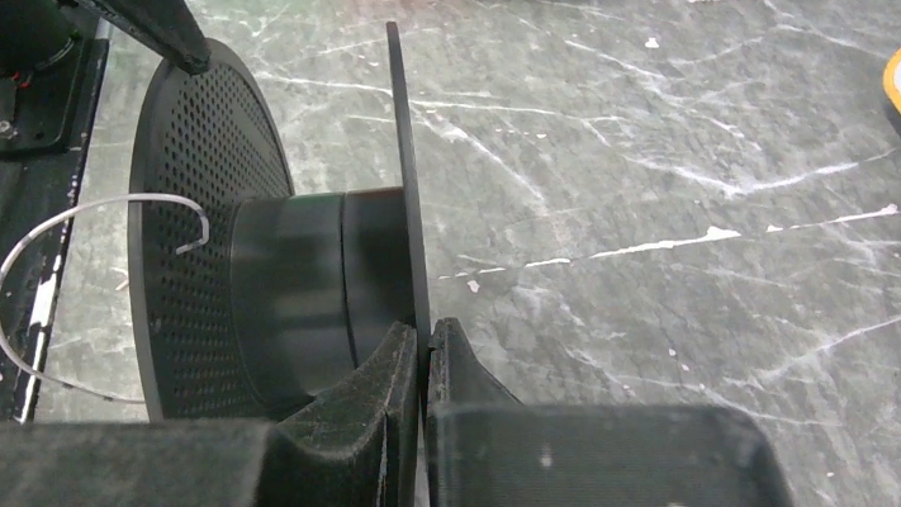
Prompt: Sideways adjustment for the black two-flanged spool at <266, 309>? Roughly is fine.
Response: Roughly 2in to the left for the black two-flanged spool at <266, 309>.

